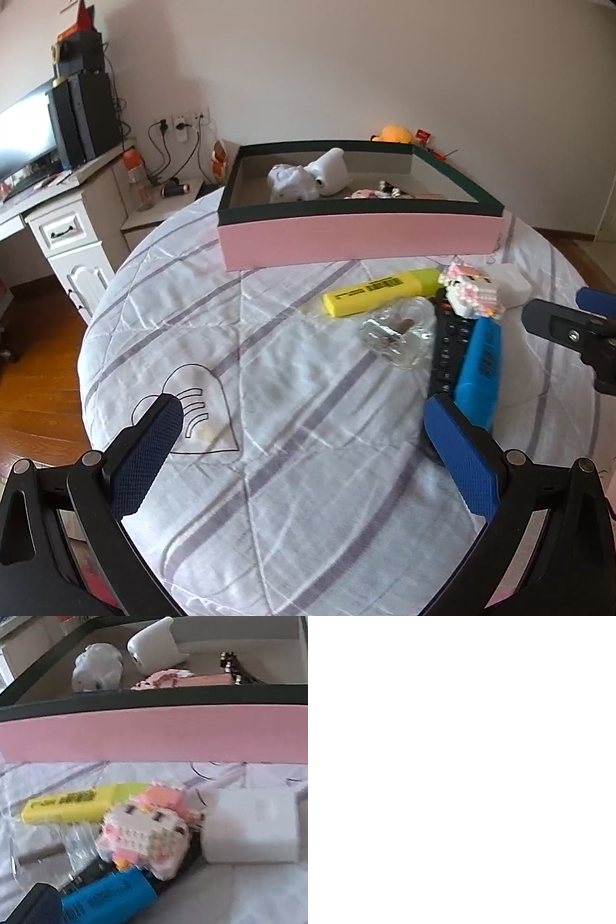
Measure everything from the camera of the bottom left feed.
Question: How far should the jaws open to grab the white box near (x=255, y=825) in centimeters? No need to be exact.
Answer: 5 centimeters

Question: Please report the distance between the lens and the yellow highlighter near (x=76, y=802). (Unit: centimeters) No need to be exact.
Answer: 21 centimeters

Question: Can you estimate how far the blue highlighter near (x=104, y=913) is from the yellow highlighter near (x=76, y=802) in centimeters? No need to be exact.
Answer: 9 centimeters

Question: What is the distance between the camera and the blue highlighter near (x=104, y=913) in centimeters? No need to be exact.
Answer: 14 centimeters

